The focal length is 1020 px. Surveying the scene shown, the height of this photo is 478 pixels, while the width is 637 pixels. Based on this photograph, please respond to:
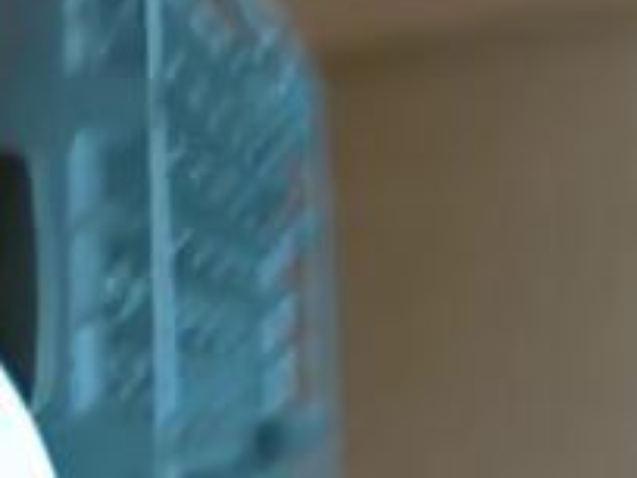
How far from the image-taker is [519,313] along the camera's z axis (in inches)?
46.51

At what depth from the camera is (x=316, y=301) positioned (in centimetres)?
102.3

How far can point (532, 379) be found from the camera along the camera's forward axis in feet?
3.843

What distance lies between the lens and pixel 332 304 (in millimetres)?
1153

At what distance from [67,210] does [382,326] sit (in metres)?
0.680

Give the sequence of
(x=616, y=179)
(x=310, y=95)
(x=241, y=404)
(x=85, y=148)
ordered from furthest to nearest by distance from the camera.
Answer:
1. (x=616, y=179)
2. (x=310, y=95)
3. (x=241, y=404)
4. (x=85, y=148)

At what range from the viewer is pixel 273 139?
37.05 inches

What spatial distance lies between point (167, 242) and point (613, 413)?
0.747 metres

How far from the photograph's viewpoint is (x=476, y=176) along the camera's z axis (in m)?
1.201

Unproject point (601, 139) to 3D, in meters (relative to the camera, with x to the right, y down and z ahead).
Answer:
(0.289, -0.102, 1.194)

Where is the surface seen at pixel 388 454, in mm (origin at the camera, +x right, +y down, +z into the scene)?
(75, 243, 1173)

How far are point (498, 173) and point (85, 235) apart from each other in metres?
0.725

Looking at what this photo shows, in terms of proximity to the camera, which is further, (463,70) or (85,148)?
(463,70)

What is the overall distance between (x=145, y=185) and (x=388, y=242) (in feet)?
2.198

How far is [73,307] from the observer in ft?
1.788

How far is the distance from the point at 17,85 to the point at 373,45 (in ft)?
2.320

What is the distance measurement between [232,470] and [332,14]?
545mm

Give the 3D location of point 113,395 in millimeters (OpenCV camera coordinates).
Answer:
(-109, 83, 536)

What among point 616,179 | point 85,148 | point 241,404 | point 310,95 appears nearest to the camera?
point 85,148

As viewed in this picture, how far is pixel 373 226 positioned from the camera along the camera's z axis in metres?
1.205

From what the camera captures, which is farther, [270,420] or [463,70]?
[463,70]

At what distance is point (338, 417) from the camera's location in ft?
3.873

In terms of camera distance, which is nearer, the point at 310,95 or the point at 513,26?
the point at 310,95
